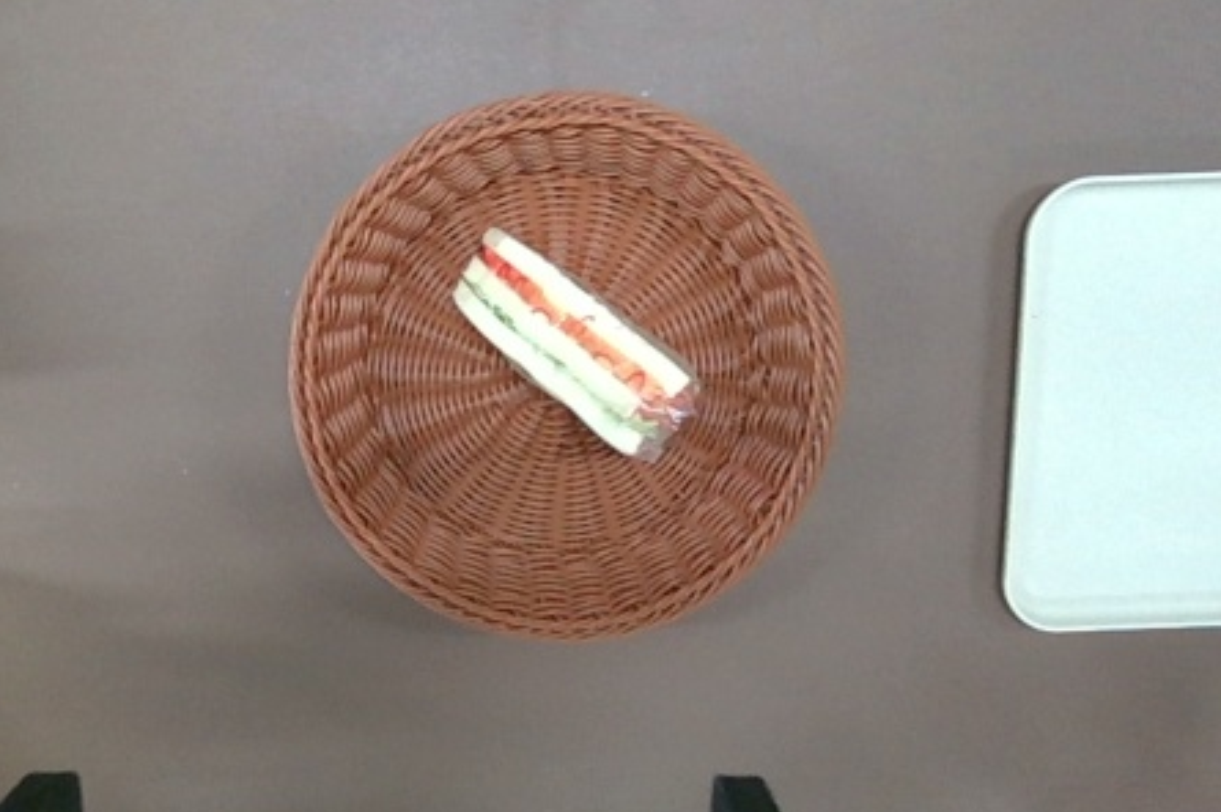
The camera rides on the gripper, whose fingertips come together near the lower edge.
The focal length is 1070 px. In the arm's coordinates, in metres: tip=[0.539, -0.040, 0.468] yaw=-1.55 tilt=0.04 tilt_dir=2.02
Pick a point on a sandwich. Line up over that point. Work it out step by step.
Sandwich: pixel (577, 344)
Spot straight below the gripper: (488, 397)
Error right in the picture ≈ 0.047 m
Error up in the picture ≈ 0.037 m
Picture right, in the arm's axes = (cos(yaw), sin(yaw)) = (cos(-1.55), sin(-1.55)) = (0.021, -1.000)
Picture up, in the arm's axes = (-sin(yaw), cos(yaw)) = (1.000, 0.021)
Move = error right * picture right + error up * picture up = 0.047 * (0.021, -1.000) + 0.037 * (1.000, 0.021) = (0.038, -0.046) m
Goal = tip + move = (0.539, -0.040) + (0.038, -0.046) = (0.577, -0.086) m
Length of the move = sqrt(0.038^2 + (-0.046)^2) = 0.060 m
Lined up already (within 0.02 m)? 0.060 >= 0.02, so no
